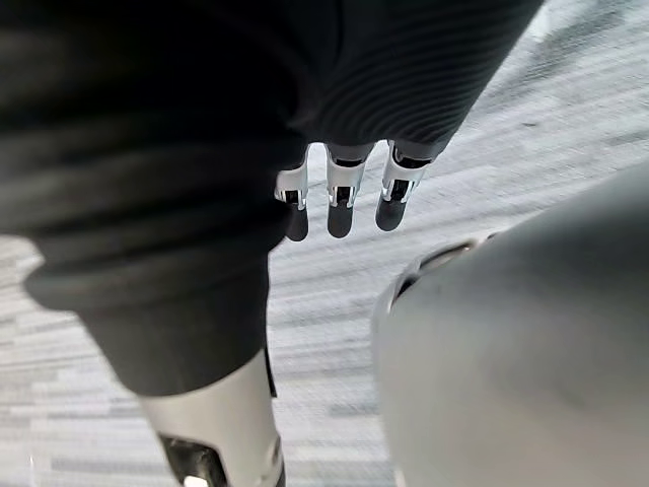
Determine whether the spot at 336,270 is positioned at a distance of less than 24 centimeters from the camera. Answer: No.
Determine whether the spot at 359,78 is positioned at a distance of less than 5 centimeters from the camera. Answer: No.
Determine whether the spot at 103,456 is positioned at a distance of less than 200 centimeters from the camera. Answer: Yes.
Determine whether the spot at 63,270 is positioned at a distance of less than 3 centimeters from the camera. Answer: No.
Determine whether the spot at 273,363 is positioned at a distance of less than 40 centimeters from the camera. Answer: No.
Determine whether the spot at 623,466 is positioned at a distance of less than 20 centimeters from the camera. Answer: Yes.
